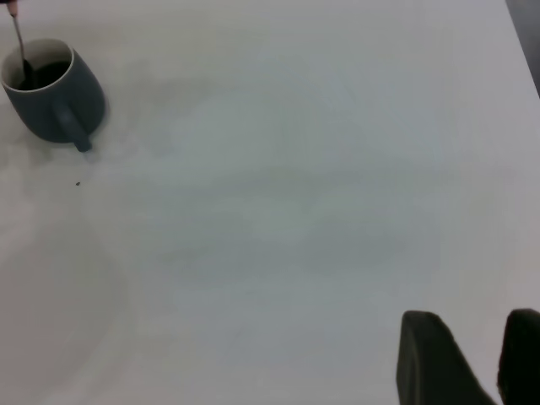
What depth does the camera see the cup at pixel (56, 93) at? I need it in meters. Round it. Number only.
0.53
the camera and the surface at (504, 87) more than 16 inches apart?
Yep.
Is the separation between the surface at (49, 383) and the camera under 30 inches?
Yep.
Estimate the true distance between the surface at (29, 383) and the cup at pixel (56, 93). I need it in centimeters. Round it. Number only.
28
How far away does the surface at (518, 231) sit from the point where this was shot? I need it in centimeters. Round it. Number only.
52
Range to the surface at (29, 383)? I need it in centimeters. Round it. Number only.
46
